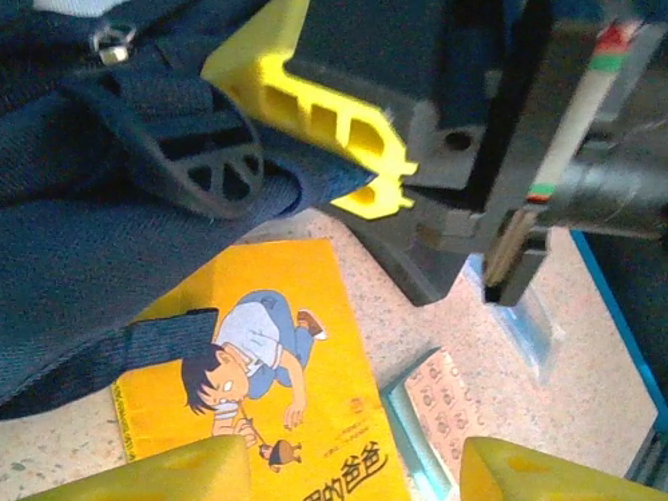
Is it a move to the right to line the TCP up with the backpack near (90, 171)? no
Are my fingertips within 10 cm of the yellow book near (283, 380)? no
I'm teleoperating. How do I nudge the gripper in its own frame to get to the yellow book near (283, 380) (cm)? 3.9 cm left, 10.8 cm down, 15.8 cm forward.
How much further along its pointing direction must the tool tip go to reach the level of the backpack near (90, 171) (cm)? 3.2 cm forward.
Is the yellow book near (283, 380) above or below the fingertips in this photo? Above.
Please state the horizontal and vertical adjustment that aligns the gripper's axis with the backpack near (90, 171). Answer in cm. 5.3 cm left, 4.4 cm up.
